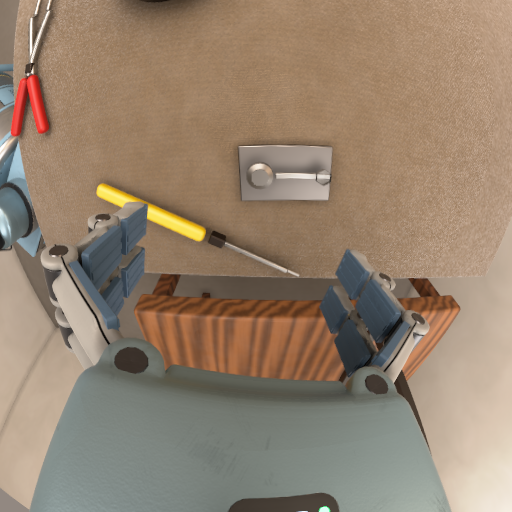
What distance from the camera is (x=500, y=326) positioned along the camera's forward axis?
0.708m

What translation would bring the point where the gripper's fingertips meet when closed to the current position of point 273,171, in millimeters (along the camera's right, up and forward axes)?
(37, 145, 252)

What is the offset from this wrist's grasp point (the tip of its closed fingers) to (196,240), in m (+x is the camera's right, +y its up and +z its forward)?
(-0.104, 0.032, 0.307)

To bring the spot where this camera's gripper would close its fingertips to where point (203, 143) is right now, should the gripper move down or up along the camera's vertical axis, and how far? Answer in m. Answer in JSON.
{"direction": "up", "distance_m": 0.194}

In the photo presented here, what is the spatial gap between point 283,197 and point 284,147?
0.089 meters

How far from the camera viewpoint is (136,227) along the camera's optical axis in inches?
4.62

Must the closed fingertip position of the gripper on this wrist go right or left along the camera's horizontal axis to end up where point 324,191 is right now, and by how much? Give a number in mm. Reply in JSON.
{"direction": "right", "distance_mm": 130}

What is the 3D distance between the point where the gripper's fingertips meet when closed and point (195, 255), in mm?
378

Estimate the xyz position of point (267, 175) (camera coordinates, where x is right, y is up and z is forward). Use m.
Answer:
(0.018, 0.128, 0.379)

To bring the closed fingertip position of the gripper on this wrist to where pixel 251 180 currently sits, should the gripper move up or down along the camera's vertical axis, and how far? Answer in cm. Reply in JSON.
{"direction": "up", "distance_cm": 12.5}

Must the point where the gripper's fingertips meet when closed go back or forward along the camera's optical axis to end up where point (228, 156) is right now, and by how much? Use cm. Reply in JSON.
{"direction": "forward", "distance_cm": 24.9}

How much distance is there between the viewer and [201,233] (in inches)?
17.56

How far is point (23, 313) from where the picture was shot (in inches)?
56.61

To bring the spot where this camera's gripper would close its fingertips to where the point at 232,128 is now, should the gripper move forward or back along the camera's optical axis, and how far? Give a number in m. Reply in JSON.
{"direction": "forward", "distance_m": 0.223}

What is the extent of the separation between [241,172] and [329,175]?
0.148 meters

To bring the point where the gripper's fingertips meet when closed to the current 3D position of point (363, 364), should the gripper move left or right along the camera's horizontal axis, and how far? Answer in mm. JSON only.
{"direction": "right", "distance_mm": 63}

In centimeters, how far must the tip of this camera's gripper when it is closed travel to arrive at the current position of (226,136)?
30.9

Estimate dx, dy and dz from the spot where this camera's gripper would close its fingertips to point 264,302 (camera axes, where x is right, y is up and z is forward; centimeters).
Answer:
(3.1, -12.3, 51.4)

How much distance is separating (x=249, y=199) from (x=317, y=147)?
0.149 meters

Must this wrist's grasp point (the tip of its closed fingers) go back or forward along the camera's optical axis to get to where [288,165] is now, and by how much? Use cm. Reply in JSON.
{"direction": "forward", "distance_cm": 24.6}
